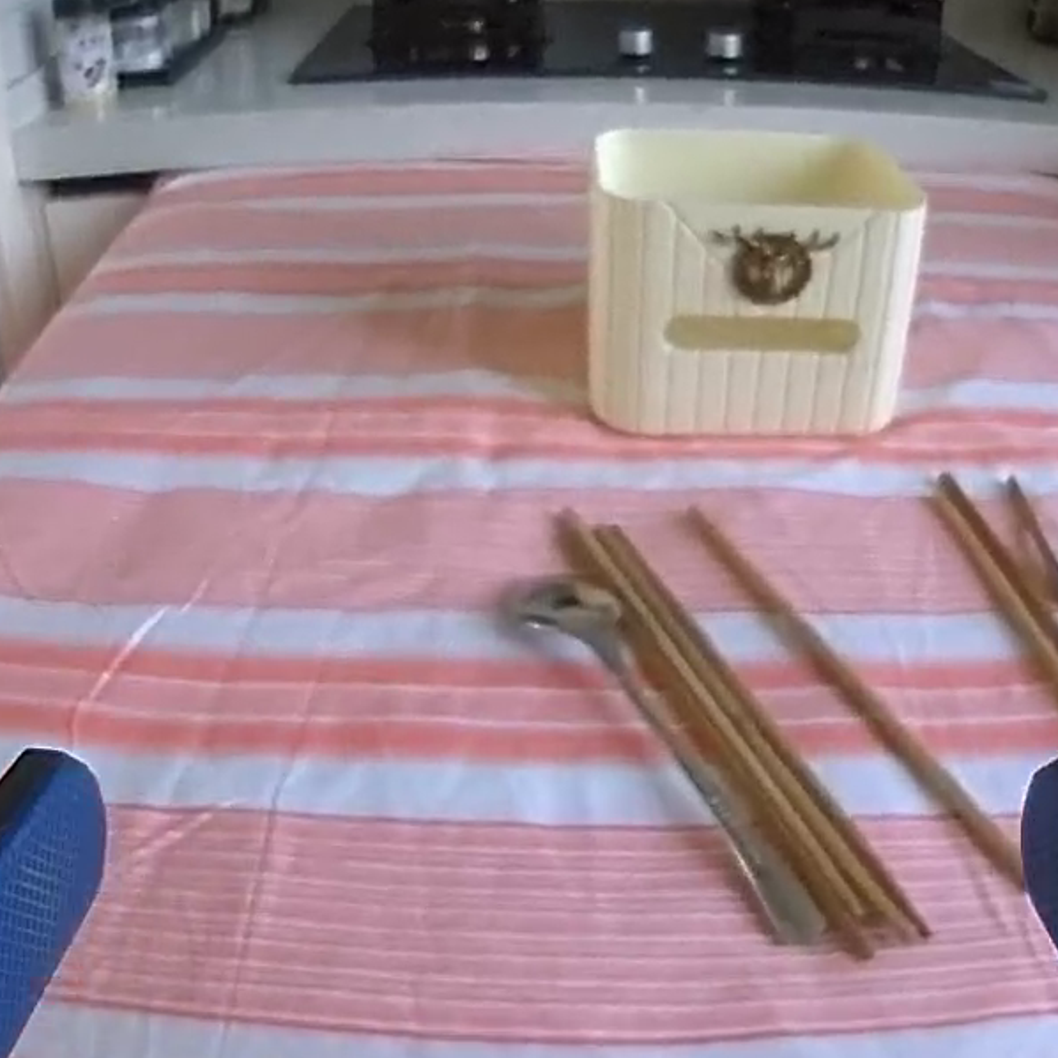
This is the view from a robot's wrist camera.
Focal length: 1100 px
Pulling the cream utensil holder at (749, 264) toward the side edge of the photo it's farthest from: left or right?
Left
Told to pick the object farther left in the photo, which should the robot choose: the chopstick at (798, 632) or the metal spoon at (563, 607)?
The metal spoon
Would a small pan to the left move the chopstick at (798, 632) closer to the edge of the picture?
Yes
